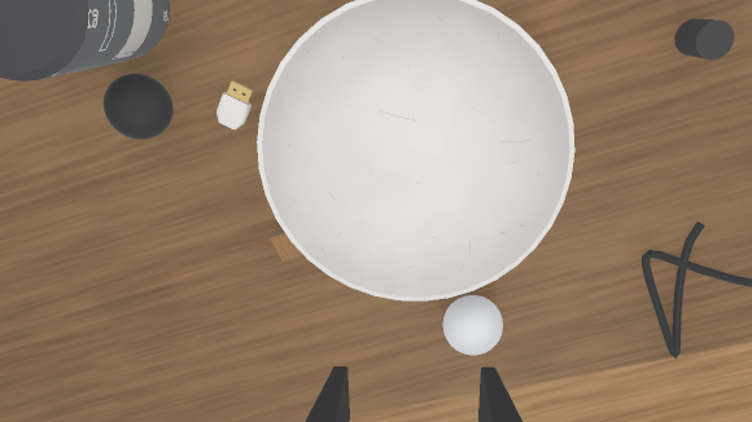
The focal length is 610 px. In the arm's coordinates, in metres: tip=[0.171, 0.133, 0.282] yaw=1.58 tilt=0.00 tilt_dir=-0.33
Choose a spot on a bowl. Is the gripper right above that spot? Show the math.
Bowl: at (415, 144)
Where the gripper would land: (415, 114)
Error right in the image ≈ 0.000 m
Error up in the image ≈ -0.019 m
Image right, in the arm's axes = (cos(yaw), sin(yaw)) = (cos(1.58), sin(1.58)) = (-0.009, 1.000)
Image up, in the arm's axes = (-sin(yaw), cos(yaw)) = (-1.000, -0.009)
Move = error right · image right + error up · image up = 0.000 · (-0.009, 1.000) + (-0.019) · (-1.000, -0.009) = (0.019, 0.000) m
Target = tip + move = (0.171, 0.133) + (0.019, 0.000) = (0.190, 0.133) m
Distance to move = √(0.019² + 0.000²) = 0.019 m
Lined up (within 0.02 m)? 0.019 < 0.02, so yes
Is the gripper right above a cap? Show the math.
Cap: at (704, 38)
Where the gripper would land: (415, 114)
Error right in the image ≈ 0.166 m
Error up in the image ≈ 0.048 m
Image right, in the arm's axes = (cos(yaw), sin(yaw)) = (cos(1.58), sin(1.58)) = (-0.009, 1.000)
Image up, in the arm's axes = (-sin(yaw), cos(yaw)) = (-1.000, -0.009)
Move = error right · image right + error up · image up = 0.166 · (-0.009, 1.000) + 0.048 · (-1.000, -0.009) = (-0.049, 0.166) m
Target = tip + move = (0.171, 0.133) + (-0.049, 0.166) = (0.122, 0.299) m
Distance to move = √((-0.049)² + 0.166²) = 0.173 m
Lined up (within 0.02 m)? 0.173 ≥ 0.02, so no
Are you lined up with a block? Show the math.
Block: at (284, 246)
Where the gripper would land: (415, 114)
Error right in the image ≈ -0.089 m
Error up in the image ≈ -0.086 m
Image right, in the arm's axes = (cos(yaw), sin(yaw)) = (cos(1.58), sin(1.58)) = (-0.009, 1.000)
Image up, in the arm's axes = (-sin(yaw), cos(yaw)) = (-1.000, -0.009)
Move = error right · image right + error up · image up = -0.089 · (-0.009, 1.000) + (-0.086) · (-1.000, -0.009) = (0.087, -0.088) m
Target = tip + move = (0.171, 0.133) + (0.087, -0.088) = (0.258, 0.045) m
Distance to move = √(0.087² + (-0.088)²) = 0.124 m
Lined up (within 0.02 m)? 0.124 ≥ 0.02, so no
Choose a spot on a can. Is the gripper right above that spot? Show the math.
Can: at (77, 8)
Where the gripper would land: (415, 114)
Error right in the image ≈ -0.152 m
Error up in the image ≈ 0.065 m
Image right, in the arm's axes = (cos(yaw), sin(yaw)) = (cos(1.58), sin(1.58)) = (-0.009, 1.000)
Image up, in the arm's axes = (-sin(yaw), cos(yaw)) = (-1.000, -0.009)
Move = error right · image right + error up · image up = -0.152 · (-0.009, 1.000) + 0.065 · (-1.000, -0.009) = (-0.064, -0.153) m
Target = tip + move = (0.171, 0.133) + (-0.064, -0.153) = (0.107, -0.020) m
Distance to move = √((-0.064)² + (-0.153)²) = 0.166 m
Lined up (within 0.02 m)? 0.166 ≥ 0.02, so no
